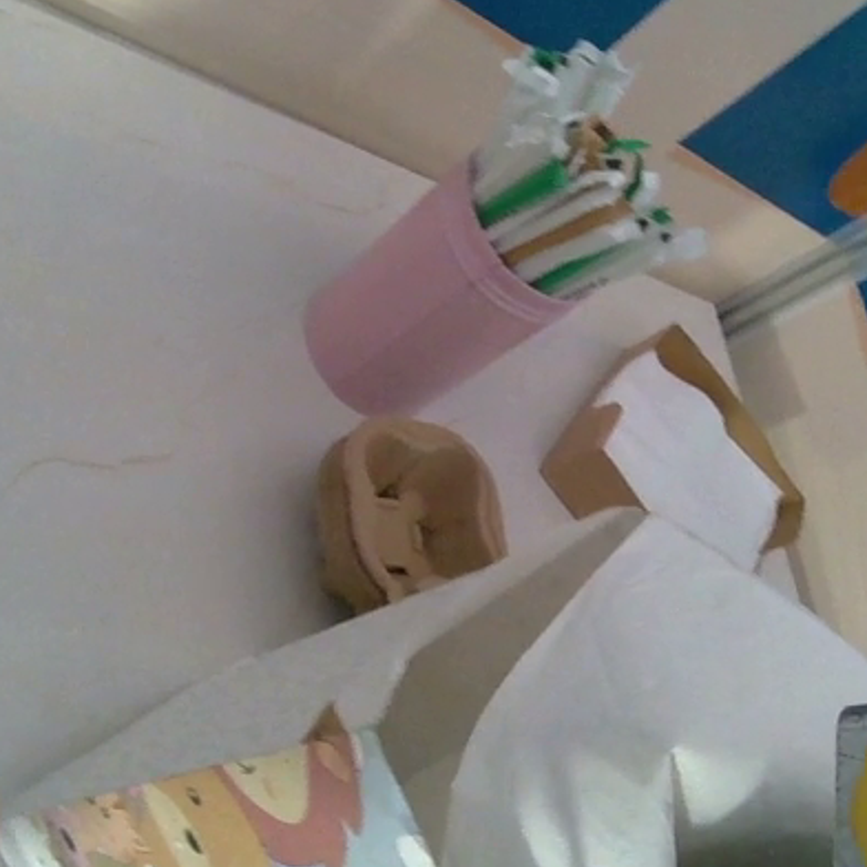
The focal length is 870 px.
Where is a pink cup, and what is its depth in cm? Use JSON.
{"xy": [427, 308], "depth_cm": 48.0}
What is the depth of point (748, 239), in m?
0.856
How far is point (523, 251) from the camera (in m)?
0.434
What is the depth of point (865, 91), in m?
0.687
